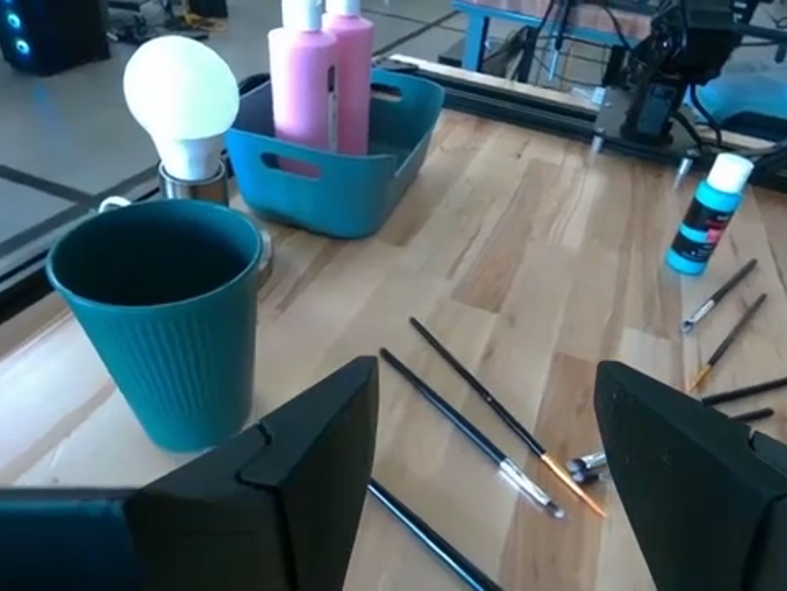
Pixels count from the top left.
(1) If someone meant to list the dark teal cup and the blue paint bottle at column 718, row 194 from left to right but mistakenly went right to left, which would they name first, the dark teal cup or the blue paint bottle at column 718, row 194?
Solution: the blue paint bottle
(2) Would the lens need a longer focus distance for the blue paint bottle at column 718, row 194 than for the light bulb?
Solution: yes
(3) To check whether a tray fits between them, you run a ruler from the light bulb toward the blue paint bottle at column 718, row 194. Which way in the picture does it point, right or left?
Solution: right
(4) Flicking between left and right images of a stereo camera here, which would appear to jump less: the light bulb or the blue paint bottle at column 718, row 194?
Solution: the blue paint bottle
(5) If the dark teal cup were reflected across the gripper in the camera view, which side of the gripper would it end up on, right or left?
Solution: right
